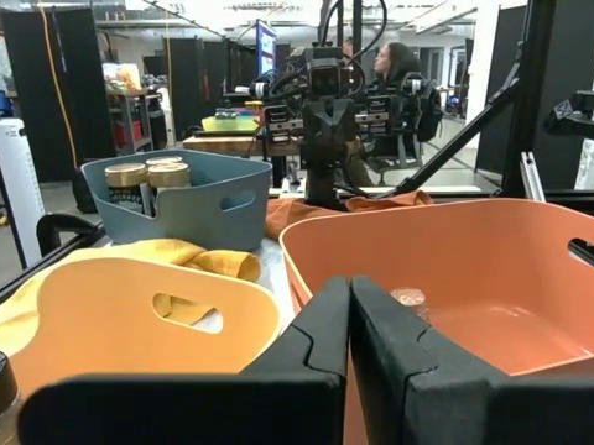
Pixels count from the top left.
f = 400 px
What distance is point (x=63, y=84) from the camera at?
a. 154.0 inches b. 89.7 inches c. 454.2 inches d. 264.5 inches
a.
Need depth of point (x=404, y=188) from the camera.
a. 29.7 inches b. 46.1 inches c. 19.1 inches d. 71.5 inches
a.
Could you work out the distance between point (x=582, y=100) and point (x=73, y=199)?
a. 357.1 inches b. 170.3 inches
b.
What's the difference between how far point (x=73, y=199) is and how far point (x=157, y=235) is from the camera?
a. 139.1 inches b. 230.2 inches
a.
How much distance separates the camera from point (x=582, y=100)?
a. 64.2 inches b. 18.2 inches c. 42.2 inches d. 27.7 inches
d.
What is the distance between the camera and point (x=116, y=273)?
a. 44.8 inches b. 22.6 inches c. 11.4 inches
c.
